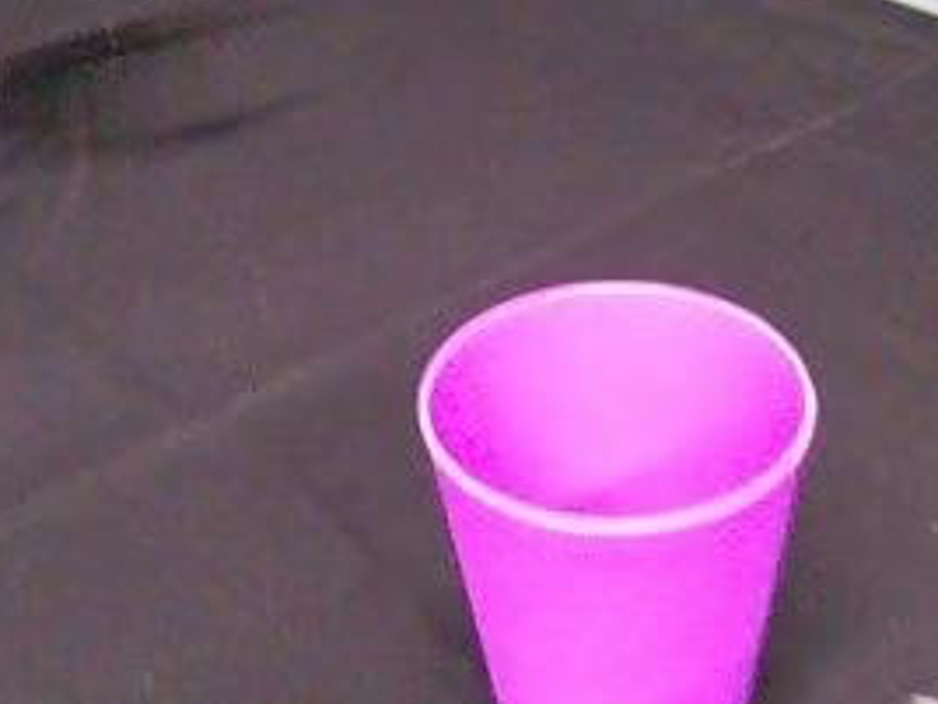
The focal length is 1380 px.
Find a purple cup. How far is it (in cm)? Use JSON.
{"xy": [617, 432], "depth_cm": 25.9}
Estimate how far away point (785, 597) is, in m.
0.292
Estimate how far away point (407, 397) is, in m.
0.359
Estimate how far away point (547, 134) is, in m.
0.480
